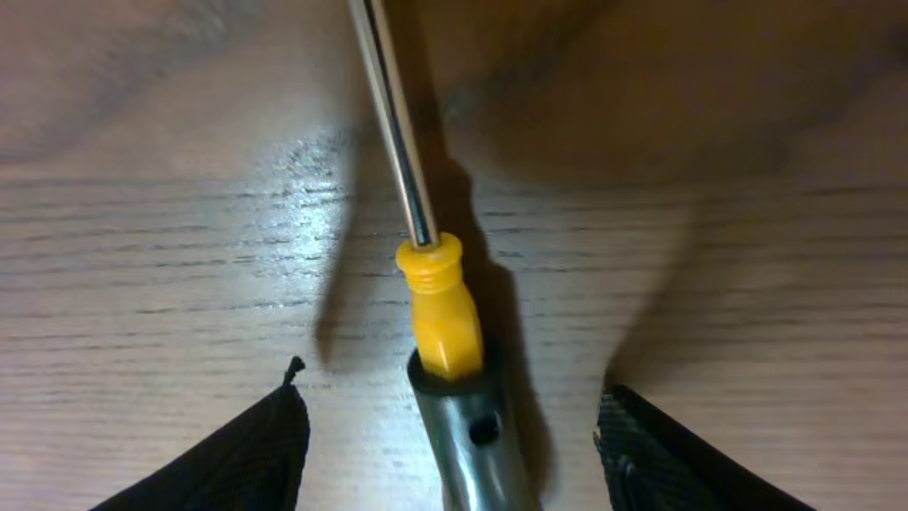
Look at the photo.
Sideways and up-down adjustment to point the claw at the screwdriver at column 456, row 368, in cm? 0.1 centimetres right; 2.1 centimetres up.
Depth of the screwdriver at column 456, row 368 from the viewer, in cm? 7.7 centimetres.
